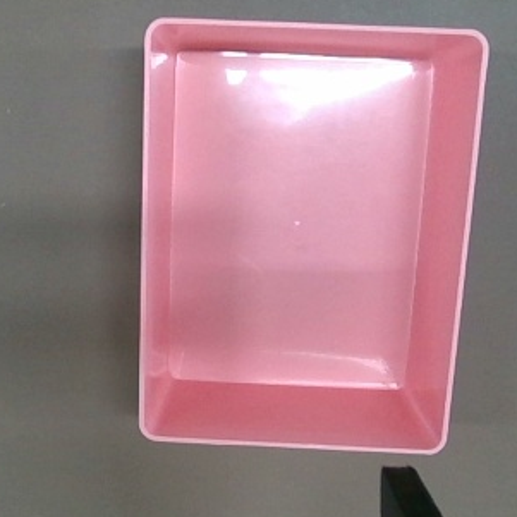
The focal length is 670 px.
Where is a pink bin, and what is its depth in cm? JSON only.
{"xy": [311, 148], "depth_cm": 57.6}
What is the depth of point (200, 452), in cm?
63.1
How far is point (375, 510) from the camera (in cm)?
63.5
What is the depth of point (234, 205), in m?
0.589
